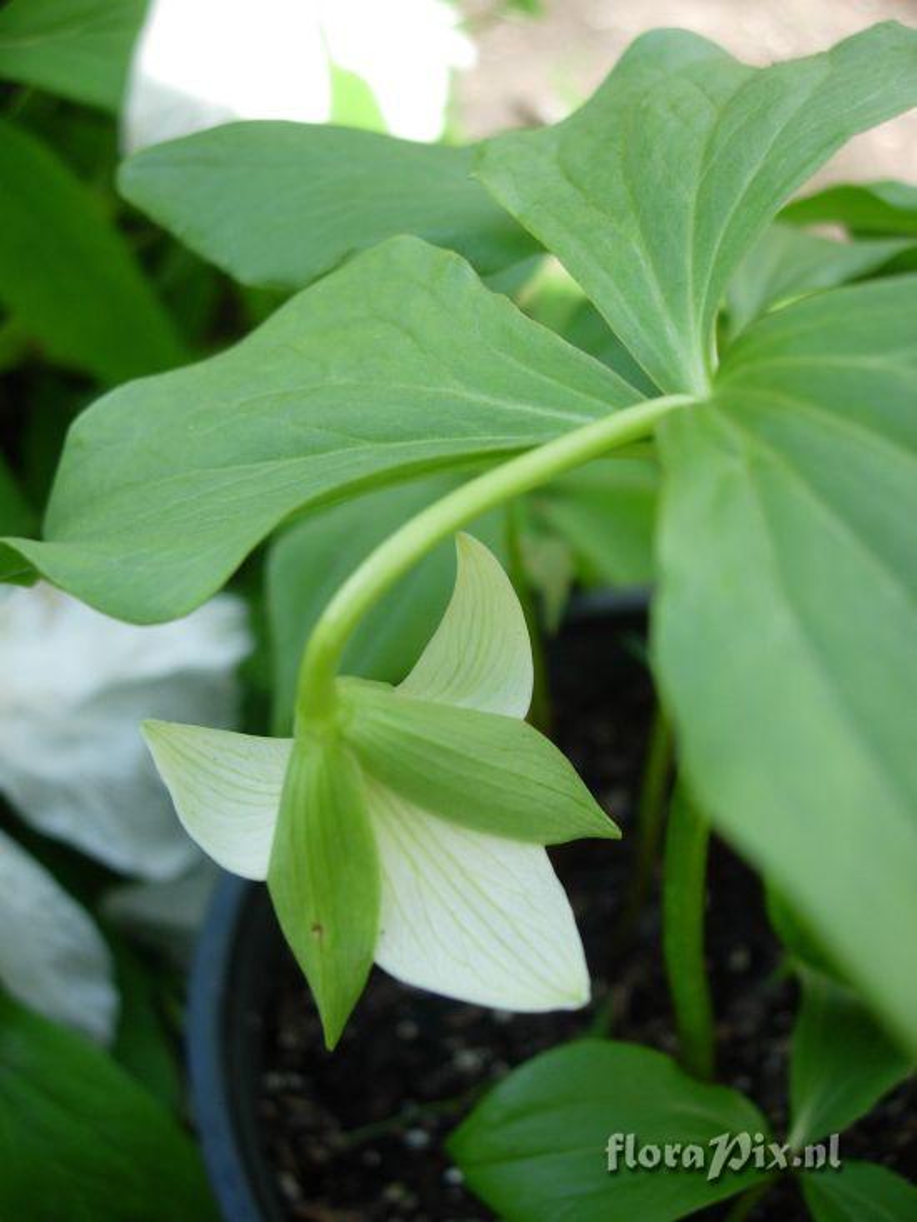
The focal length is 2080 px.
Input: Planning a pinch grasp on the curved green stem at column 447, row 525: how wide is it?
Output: about 4mm
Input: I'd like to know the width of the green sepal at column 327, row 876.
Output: about 12mm
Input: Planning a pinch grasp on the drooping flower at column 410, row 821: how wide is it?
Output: about 55mm
